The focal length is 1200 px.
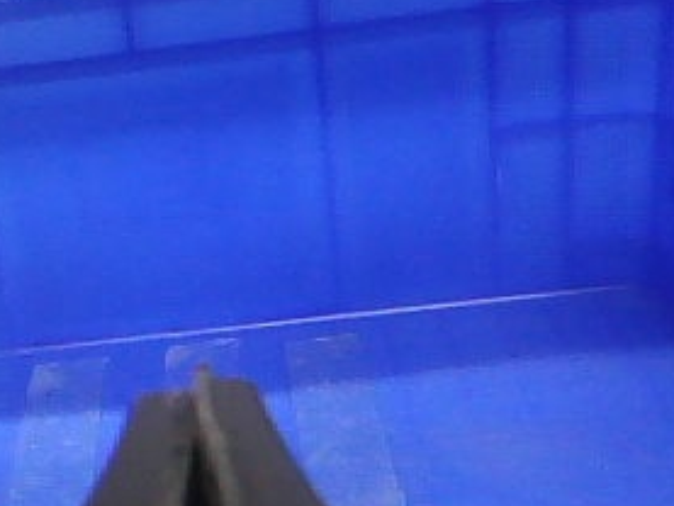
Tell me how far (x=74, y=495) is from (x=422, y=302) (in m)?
0.165

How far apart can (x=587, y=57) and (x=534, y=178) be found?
0.053m

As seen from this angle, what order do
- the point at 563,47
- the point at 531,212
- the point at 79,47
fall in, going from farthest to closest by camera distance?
the point at 531,212 > the point at 563,47 > the point at 79,47

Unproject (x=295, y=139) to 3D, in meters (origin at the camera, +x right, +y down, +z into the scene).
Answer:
(-0.016, -0.044, 0.469)

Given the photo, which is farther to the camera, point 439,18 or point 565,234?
point 565,234

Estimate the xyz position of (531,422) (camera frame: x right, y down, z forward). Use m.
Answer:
(0.069, 0.060, 0.455)

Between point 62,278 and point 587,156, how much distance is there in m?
0.216

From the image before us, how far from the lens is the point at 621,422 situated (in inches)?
17.83

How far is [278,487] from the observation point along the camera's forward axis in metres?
0.094

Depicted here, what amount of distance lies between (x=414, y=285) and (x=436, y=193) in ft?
0.140

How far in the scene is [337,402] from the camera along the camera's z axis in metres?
0.471

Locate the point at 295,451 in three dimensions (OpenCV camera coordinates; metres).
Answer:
(-0.016, 0.072, 0.449)

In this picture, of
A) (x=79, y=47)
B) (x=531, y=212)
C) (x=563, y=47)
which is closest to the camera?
(x=79, y=47)

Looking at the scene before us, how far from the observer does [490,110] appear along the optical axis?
47.5 centimetres

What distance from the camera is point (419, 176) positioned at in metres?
0.484

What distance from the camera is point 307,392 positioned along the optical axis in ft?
1.559

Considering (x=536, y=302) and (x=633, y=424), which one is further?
(x=536, y=302)

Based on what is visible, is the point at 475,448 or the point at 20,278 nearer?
the point at 475,448

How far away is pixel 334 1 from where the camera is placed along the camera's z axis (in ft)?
1.457

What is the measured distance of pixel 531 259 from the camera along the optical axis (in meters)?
0.510

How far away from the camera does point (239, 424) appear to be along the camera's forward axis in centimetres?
10.5

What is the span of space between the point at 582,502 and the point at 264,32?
197 mm

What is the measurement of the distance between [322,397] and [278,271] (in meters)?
0.056
